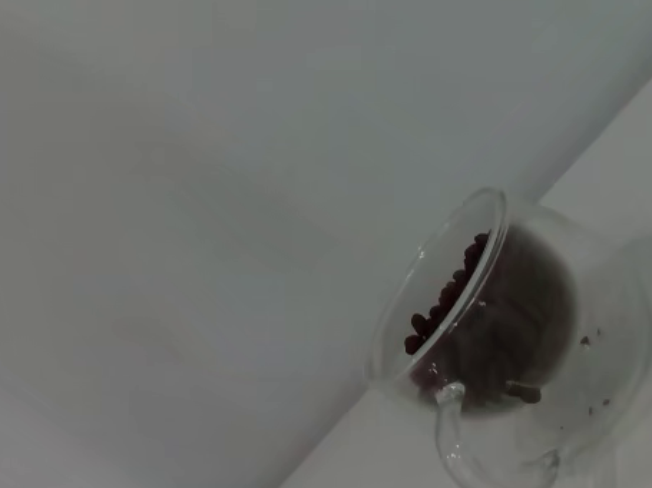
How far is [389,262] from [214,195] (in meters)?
0.12

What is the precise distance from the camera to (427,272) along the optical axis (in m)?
0.35

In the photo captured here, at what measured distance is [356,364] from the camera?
57.9cm

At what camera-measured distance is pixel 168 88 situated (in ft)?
1.71

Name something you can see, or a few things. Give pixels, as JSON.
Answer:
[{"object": "beans", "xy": [442, 311]}]

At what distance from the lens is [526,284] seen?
28.7cm

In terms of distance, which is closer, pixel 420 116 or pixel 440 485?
pixel 440 485

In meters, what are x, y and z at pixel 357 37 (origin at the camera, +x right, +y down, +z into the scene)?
(0.018, -0.117, 0.494)

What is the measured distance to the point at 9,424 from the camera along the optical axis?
0.64 metres

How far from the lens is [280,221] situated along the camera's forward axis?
54.6cm

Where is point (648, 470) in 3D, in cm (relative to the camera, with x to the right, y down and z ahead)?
(10.3, 7.3, 27.6)

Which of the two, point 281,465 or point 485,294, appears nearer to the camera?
point 485,294

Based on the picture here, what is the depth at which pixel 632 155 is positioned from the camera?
417 millimetres

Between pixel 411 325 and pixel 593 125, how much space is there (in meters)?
0.22

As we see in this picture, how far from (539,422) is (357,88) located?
0.853 feet

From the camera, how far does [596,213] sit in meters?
0.41

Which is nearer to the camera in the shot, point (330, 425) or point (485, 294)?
point (485, 294)

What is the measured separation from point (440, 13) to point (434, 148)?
77 mm
